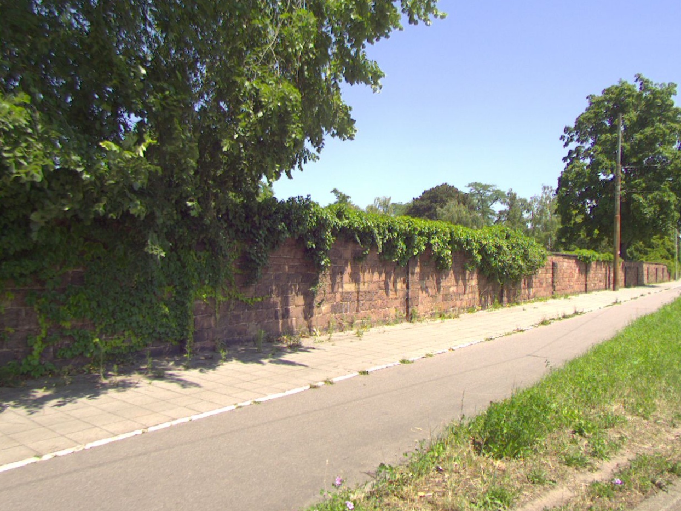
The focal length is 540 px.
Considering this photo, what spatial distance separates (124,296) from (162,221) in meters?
1.26

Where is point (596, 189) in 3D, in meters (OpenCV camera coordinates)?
(22.02, -5.48, 48.22)

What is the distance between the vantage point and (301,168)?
9.02 metres

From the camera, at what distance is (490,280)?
58.5 feet

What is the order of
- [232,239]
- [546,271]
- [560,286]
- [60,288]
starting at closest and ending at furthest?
[60,288] → [232,239] → [546,271] → [560,286]

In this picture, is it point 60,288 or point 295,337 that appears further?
point 295,337

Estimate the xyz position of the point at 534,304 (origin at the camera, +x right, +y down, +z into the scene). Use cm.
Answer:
(697, 170, 2003)

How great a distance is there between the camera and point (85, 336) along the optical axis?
6.49 meters

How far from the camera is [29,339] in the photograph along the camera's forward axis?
5.95m

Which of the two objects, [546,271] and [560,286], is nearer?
[546,271]

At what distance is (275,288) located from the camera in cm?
945

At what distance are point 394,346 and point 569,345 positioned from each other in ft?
11.2

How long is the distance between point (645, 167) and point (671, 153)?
14.8ft

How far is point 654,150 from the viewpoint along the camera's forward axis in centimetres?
4187

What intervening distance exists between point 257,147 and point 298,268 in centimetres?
377

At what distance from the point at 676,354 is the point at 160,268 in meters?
7.71

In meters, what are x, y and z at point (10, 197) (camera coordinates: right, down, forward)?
(-3.40, -0.57, 5.42)

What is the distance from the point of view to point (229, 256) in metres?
8.57

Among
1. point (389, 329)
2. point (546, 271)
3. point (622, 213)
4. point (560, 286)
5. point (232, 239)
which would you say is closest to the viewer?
point (232, 239)

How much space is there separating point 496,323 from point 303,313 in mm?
5800

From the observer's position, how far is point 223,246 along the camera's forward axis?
8.03 metres

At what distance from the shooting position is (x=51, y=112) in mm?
4819

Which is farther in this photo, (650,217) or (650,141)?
(650,141)
